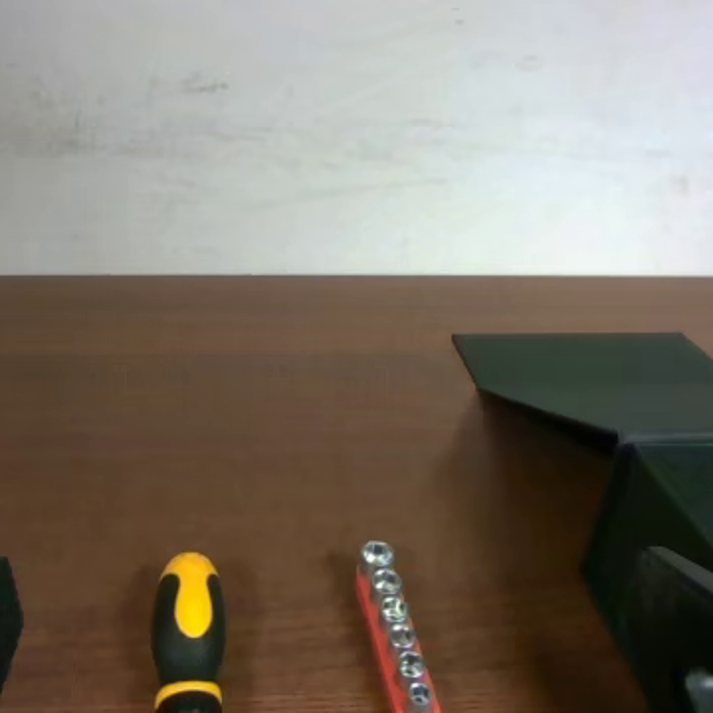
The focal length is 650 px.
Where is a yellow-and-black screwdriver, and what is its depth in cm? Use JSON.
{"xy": [191, 626], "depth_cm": 25.5}
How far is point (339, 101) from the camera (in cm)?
56.1
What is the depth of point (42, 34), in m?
0.512
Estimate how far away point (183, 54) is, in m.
0.530
